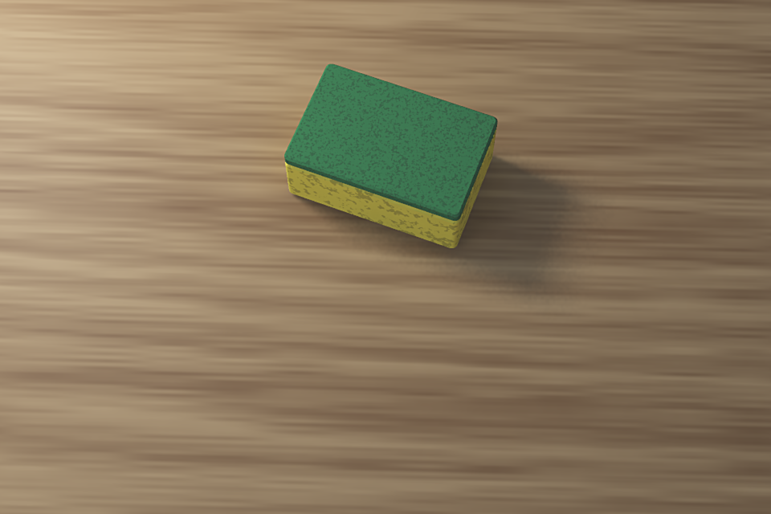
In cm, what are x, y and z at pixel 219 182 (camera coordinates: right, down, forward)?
(-8.2, -3.7, 65.0)

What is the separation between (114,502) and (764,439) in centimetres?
29.4

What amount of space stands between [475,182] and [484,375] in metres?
0.090

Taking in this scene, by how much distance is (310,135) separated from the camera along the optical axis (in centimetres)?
61.9

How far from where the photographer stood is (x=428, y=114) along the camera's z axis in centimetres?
62.4

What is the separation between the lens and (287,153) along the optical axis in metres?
0.615

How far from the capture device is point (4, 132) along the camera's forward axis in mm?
662

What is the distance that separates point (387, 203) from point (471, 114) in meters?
0.059

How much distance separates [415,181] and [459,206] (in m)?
0.024

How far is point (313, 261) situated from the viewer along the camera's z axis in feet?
2.074

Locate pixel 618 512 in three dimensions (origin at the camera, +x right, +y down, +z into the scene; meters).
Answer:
(0.103, 0.113, 0.581)

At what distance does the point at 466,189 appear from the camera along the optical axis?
0.607 m

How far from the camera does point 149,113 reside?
666 millimetres

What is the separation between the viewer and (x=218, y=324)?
0.618 metres

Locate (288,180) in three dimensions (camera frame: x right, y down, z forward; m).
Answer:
(-0.047, -0.037, 0.634)

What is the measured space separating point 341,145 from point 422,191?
0.045 m

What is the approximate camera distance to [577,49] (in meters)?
0.683

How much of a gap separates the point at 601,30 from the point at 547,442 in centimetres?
22.6
